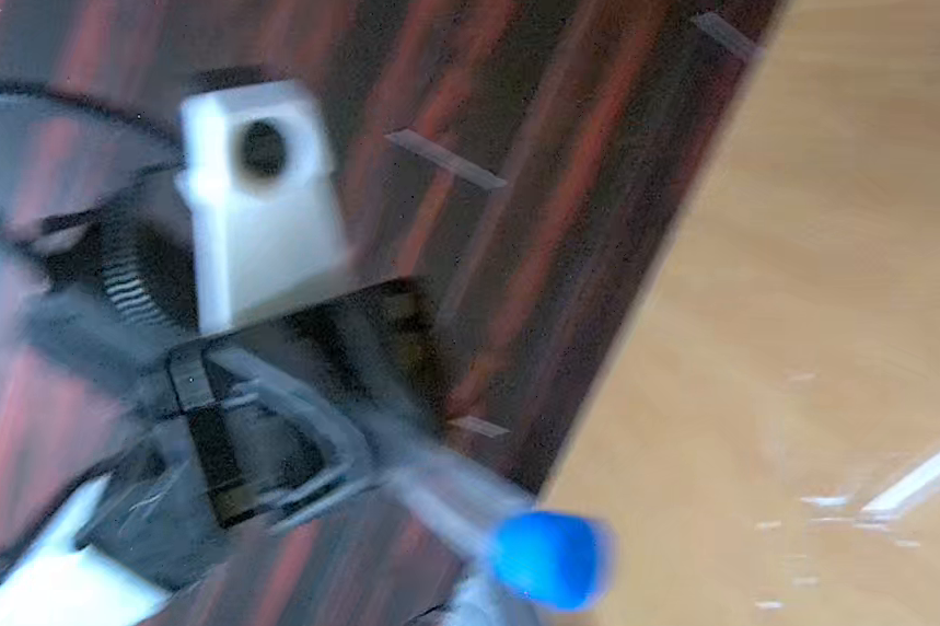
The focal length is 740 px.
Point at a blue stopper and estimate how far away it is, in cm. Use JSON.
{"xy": [550, 557], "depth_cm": 13.9}
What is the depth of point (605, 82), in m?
0.73
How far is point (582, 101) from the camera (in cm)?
72.6
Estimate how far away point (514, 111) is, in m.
0.71
